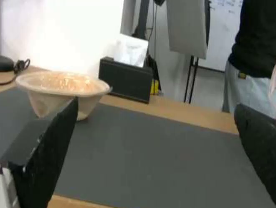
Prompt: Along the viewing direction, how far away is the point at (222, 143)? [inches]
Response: ~21.8 inches

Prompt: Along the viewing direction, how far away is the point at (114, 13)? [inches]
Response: ~33.7 inches

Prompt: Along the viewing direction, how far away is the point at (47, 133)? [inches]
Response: ~3.7 inches

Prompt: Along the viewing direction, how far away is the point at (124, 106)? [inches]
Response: ~26.4 inches

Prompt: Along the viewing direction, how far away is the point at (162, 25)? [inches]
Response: ~117.7 inches

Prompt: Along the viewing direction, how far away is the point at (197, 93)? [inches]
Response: ~119.3 inches

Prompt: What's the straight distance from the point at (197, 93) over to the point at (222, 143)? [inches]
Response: ~101.1 inches

